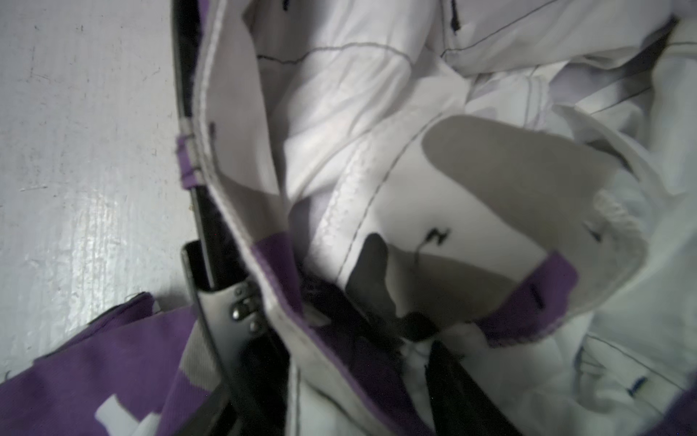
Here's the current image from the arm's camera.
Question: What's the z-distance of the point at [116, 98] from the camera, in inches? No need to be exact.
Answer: Approximately 5 inches.

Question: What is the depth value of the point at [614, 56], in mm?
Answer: Estimated at 121 millimeters.

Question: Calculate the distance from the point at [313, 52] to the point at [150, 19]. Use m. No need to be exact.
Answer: Roughly 0.14 meters.

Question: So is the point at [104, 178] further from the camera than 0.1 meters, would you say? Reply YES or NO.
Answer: YES

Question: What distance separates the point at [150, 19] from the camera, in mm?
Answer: 140 millimeters from the camera.

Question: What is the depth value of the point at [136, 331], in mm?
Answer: 103 millimeters or so.

